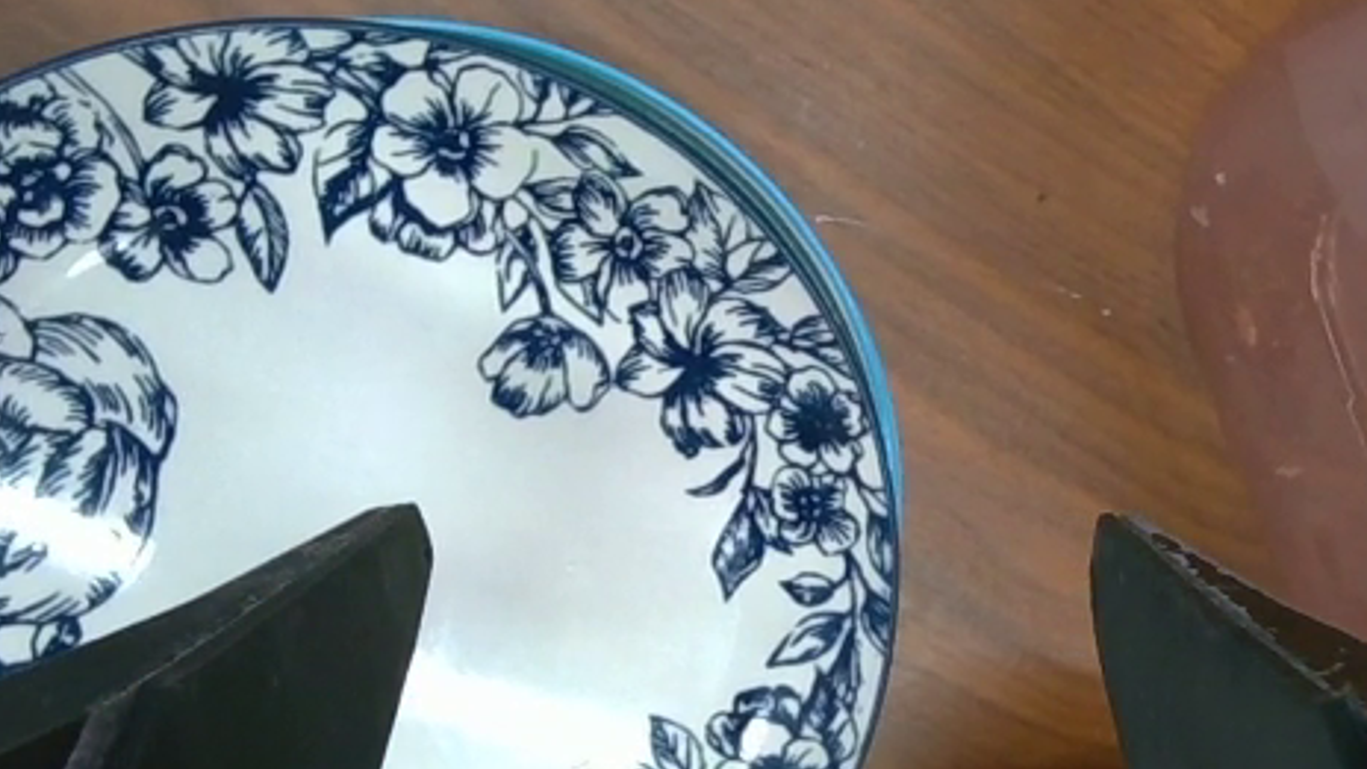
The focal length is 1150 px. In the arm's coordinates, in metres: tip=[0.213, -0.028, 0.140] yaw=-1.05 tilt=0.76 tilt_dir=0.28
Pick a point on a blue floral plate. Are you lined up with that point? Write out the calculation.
Blue floral plate: at (213, 287)
Spot straight below the gripper: (674, 424)
Error right in the image ≈ -0.083 m
Error up in the image ≈ 0.029 m
Image right, in the arm's axes = (cos(yaw), sin(yaw)) = (cos(-1.05), sin(-1.05)) = (0.498, -0.867)
Image up, in the arm's axes = (-sin(yaw), cos(yaw)) = (0.867, 0.498)
Move = error right × image right + error up × image up = -0.083 × (0.498, -0.867) + 0.029 × (0.867, 0.498) = (-0.016, 0.086) m
New position = tip + move = (0.213, -0.028) + (-0.016, 0.086) = (0.197, 0.058) m
Length of the move = √((-0.016)² + 0.086²) = 0.087 m
Lined up (within 0.02 m)? 0.087 ≥ 0.02, so no
